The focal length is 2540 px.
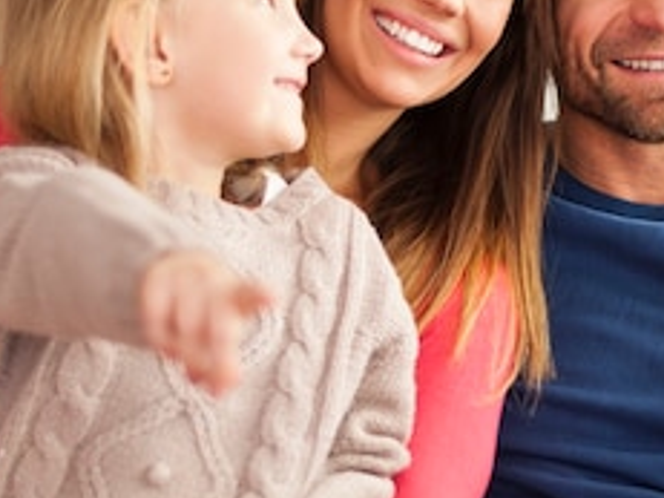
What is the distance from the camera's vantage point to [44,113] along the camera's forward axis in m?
1.57

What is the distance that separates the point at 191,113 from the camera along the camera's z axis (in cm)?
160

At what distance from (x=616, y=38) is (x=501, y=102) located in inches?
5.3

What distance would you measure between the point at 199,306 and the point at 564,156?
32.7 inches

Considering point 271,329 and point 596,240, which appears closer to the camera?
point 271,329

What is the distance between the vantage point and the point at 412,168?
1925 mm

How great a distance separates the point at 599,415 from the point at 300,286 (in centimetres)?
37

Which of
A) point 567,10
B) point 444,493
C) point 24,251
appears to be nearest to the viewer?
point 24,251

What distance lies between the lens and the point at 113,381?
1505 millimetres

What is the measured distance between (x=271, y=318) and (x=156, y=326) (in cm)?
32

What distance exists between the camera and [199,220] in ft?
5.17

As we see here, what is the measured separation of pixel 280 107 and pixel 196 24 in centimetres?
7

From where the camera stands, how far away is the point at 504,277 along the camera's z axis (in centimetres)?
182

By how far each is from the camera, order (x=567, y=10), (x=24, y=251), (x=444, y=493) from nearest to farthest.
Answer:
1. (x=24, y=251)
2. (x=444, y=493)
3. (x=567, y=10)

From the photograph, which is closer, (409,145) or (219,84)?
(219,84)

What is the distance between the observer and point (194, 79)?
159 cm

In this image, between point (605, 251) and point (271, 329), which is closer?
point (271, 329)

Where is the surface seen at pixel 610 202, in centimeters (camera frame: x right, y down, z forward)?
(22, -4, 197)

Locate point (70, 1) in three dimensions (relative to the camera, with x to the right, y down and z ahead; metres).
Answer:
(-0.16, -0.15, 1.58)

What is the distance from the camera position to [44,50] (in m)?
1.58

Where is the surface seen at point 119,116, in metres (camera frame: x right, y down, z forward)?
(-0.13, -0.08, 1.57)

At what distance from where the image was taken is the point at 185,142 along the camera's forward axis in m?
1.61

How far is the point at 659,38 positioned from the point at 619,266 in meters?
0.19
